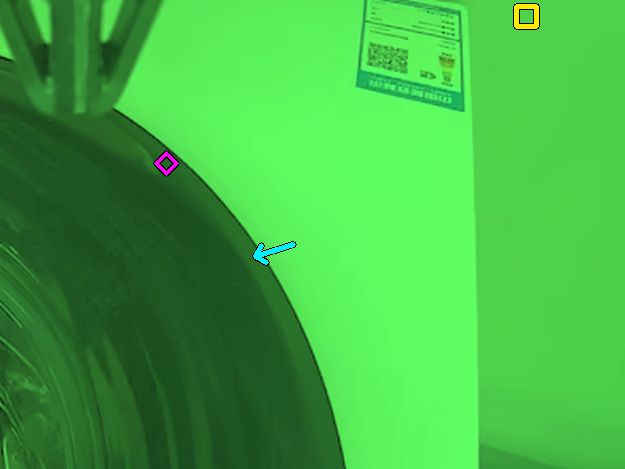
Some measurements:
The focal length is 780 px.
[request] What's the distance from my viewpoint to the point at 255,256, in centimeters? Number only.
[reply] 45.3
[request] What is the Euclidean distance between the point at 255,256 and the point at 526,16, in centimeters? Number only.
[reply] 30.6
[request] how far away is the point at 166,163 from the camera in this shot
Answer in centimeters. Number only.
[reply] 46.5
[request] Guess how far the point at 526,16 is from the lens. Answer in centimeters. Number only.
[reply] 62.1
